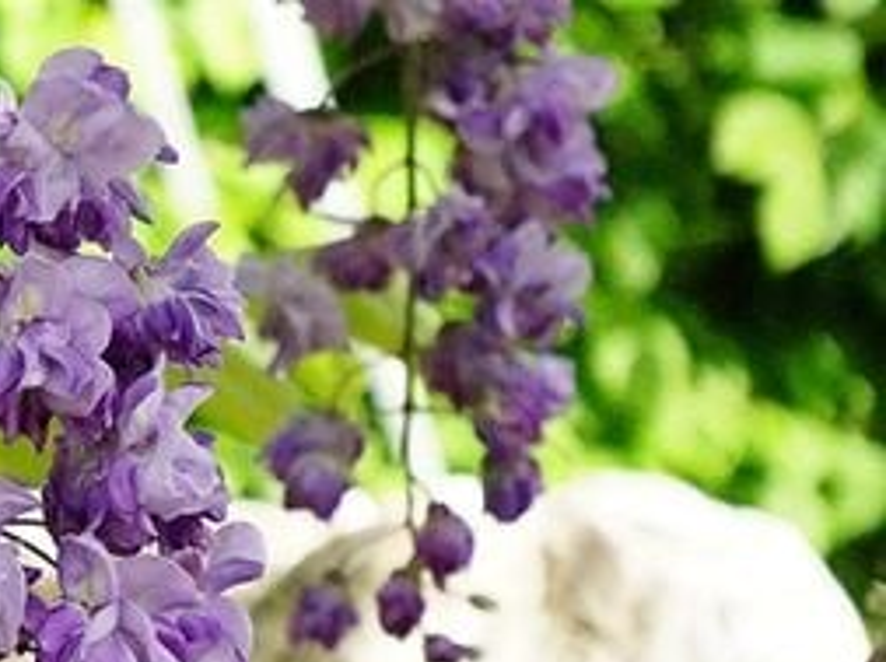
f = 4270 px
1. What's the distance from my viewpoint to the green stem located at 411,281? I need it in centimeters. Roughly is fine. Answer in JSON.
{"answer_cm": 105}
2. What is the true 3D distance from the purple flower located at 61,162 to the green stem located at 411,281? I need it in centimeters. Roughly is fine. Answer in JSON.
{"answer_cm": 31}
